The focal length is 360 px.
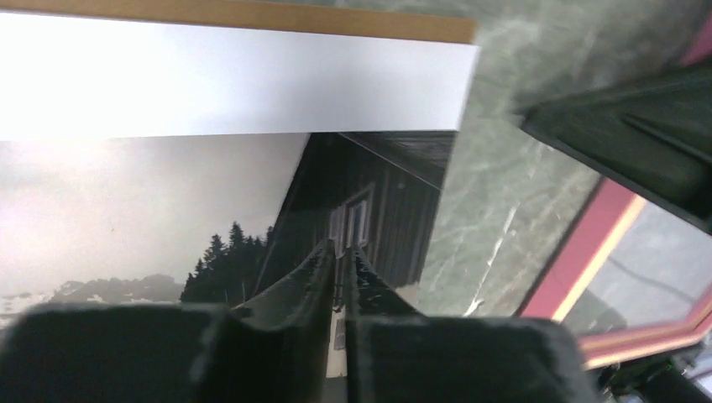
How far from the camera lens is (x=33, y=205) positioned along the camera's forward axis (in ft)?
0.417

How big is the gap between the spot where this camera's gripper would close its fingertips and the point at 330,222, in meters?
0.031

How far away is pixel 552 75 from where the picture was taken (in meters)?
0.180

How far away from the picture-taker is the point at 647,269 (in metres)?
0.334

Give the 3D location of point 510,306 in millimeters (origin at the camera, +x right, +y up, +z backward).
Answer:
(122, -81, -284)

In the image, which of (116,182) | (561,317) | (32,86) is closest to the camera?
(32,86)

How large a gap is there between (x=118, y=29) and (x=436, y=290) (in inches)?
8.37

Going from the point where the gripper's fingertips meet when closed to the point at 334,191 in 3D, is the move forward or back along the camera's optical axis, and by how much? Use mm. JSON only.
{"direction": "forward", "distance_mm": 20}

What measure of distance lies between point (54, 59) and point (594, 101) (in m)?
0.196

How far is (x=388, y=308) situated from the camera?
0.080 m

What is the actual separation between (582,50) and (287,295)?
0.186 m

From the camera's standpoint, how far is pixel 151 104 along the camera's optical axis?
124mm

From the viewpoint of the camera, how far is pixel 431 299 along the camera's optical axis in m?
0.243

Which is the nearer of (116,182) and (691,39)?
(116,182)

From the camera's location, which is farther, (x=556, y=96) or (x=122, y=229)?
(x=556, y=96)

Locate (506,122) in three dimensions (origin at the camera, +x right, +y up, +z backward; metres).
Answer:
(0.078, 0.042, -0.186)

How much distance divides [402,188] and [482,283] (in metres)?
0.115

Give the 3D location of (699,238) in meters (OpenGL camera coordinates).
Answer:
(0.324, -0.032, -0.337)

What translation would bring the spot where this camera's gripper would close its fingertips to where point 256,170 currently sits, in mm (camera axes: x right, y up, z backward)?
(-35, 31, -1)

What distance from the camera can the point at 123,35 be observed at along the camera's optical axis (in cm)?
11.1

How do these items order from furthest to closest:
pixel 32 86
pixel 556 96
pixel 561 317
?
1. pixel 561 317
2. pixel 556 96
3. pixel 32 86

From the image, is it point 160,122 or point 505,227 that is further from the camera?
point 505,227

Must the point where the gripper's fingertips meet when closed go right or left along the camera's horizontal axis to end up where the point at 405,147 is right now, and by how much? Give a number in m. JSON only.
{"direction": "right", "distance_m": 0.030}

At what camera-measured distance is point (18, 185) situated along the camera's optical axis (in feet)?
0.402

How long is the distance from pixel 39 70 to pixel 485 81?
0.553 ft

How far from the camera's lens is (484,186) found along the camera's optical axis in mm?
204

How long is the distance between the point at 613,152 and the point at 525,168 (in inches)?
2.31
